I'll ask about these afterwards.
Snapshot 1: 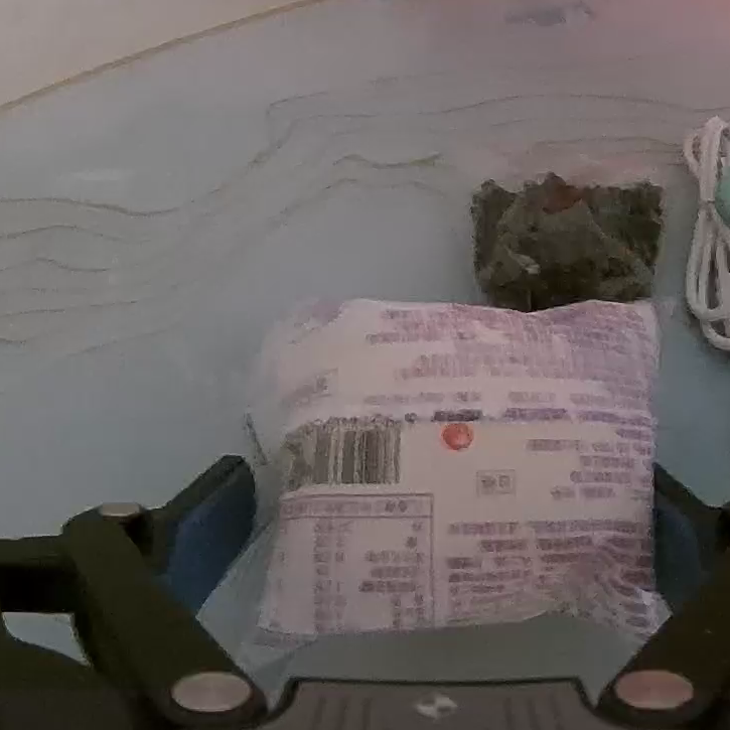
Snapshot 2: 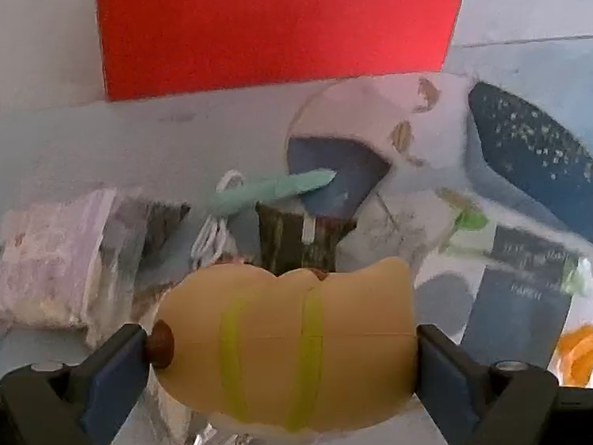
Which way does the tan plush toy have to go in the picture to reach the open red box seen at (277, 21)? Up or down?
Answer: Up.
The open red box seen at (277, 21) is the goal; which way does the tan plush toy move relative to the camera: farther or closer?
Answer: Farther.
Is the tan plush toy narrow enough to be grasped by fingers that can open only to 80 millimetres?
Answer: Yes.
